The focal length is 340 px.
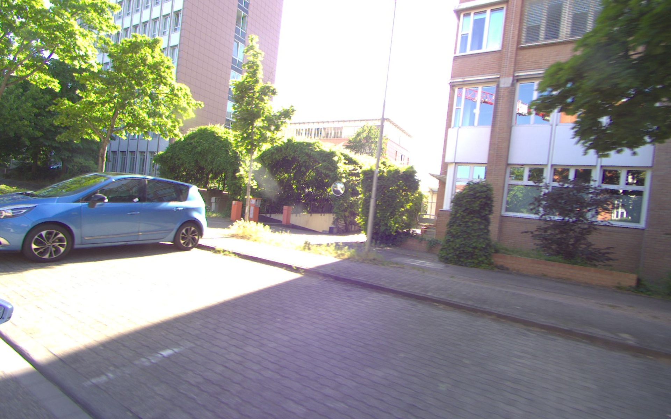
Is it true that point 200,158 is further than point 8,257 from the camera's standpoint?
Yes

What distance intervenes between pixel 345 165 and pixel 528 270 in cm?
1267

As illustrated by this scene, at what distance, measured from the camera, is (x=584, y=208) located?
36.1 feet

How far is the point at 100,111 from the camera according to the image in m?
17.0

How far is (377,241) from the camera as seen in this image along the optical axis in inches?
569

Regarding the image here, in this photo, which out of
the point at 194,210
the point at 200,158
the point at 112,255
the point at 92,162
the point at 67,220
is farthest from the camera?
the point at 92,162

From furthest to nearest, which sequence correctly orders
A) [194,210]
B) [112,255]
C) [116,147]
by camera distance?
[116,147] → [194,210] → [112,255]

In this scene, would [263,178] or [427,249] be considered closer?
[427,249]

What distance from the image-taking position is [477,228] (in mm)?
10162

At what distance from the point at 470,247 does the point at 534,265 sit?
1934 millimetres

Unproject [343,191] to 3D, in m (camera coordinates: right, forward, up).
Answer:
(0.37, 19.07, 1.45)

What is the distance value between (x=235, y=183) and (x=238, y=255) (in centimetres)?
1577

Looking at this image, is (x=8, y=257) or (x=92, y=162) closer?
(x=8, y=257)

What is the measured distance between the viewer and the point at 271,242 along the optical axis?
34.9 feet

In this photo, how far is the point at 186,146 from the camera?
25.6 meters

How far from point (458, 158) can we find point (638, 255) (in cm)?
752

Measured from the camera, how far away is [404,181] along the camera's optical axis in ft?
44.8

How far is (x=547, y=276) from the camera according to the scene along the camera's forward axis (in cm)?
994

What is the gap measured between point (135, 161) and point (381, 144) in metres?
35.8

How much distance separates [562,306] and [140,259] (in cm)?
799

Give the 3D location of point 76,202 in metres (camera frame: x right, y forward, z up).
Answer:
(-4.69, 6.21, 0.28)

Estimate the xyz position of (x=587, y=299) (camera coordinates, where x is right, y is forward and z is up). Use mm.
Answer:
(5190, 7147, -1601)

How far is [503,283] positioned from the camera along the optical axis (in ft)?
26.0
